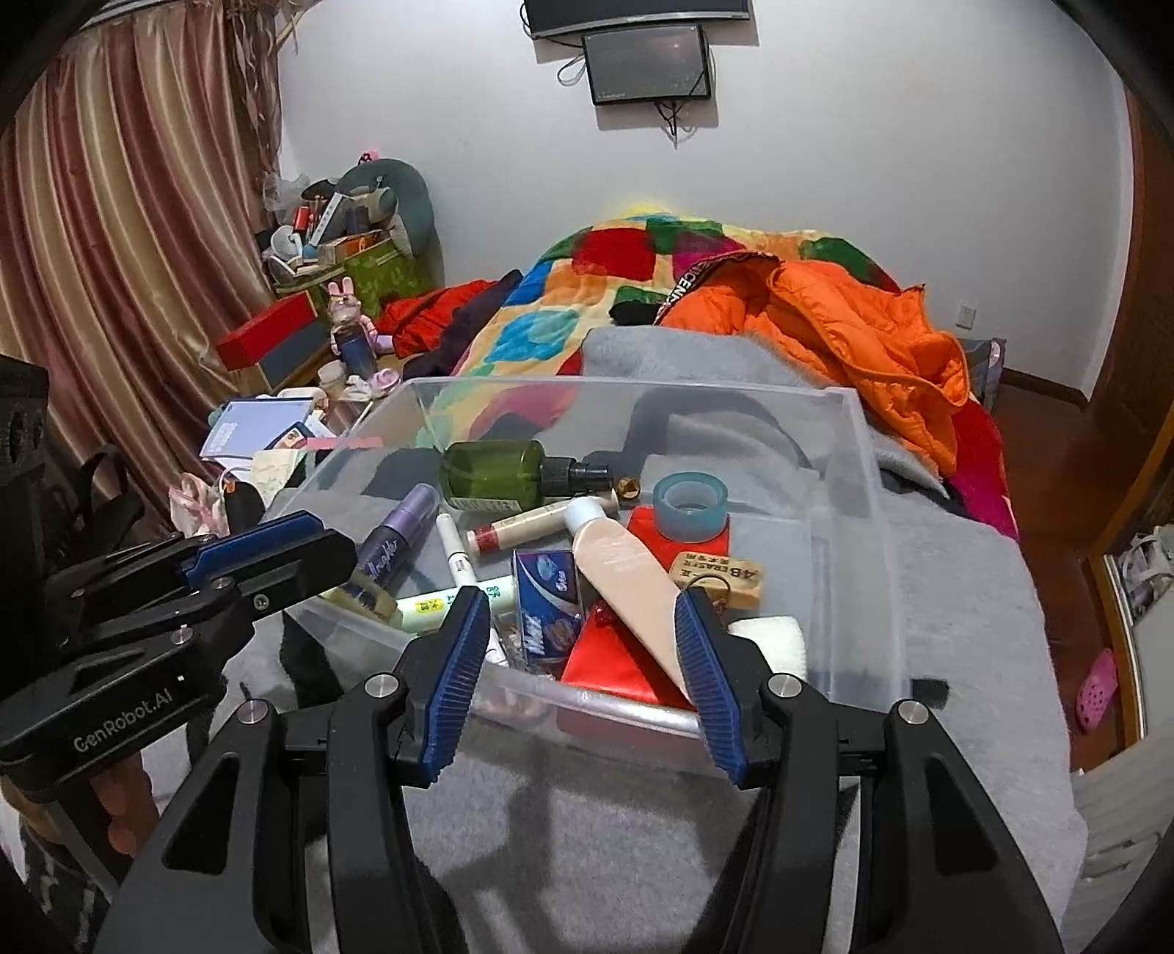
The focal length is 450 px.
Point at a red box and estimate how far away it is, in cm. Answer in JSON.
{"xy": [287, 316], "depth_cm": 100.1}
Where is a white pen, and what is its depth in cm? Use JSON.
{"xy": [462, 571], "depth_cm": 22.3}
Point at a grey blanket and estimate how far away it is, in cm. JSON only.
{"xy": [556, 849], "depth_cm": 12.7}
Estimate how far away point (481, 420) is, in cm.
26.7
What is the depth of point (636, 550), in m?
0.196
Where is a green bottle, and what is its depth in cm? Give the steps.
Position in the image: (483, 475)
Edge pixels: (526, 442), (526, 510)
Size in the image = 510 - 442 = 68 px
Actual size ~ 3.7 cm
Depth = focal length * actual size / size in the image = 450 * 3.7 / 68 = 24.5 cm
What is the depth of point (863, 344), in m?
0.354
